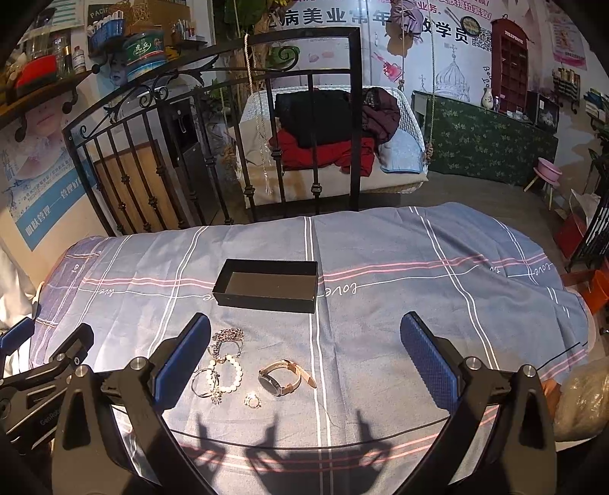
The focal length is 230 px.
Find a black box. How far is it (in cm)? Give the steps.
Pixel: (252, 284)
Edge pixels: (215, 283), (317, 287)
Size in the image = √((317 − 215)² + (287 − 283)²) = 102 px
True size ≈ 20.9 cm
Distance from the camera = focal length × true size / size in the image = 230 × 20.9 / 102 = 47.1 cm
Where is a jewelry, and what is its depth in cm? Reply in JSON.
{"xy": [229, 334], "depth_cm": 39.5}
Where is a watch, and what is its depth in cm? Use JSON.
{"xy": [269, 384], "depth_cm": 30.7}
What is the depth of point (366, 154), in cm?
120.5
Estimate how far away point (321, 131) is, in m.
1.221
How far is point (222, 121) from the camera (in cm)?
187.0
